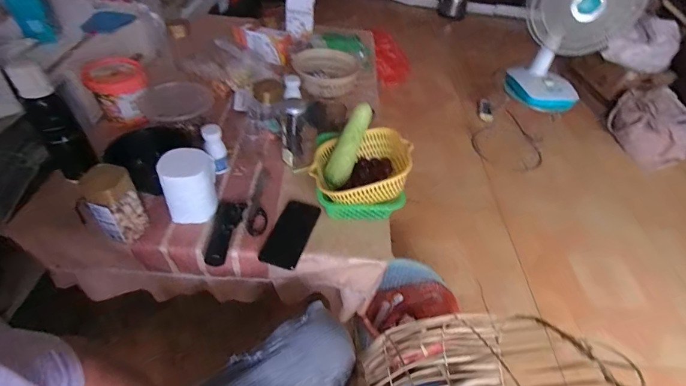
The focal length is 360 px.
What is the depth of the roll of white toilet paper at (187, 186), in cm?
68.8
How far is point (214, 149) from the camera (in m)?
0.787
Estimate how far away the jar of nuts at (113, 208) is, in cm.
64.5
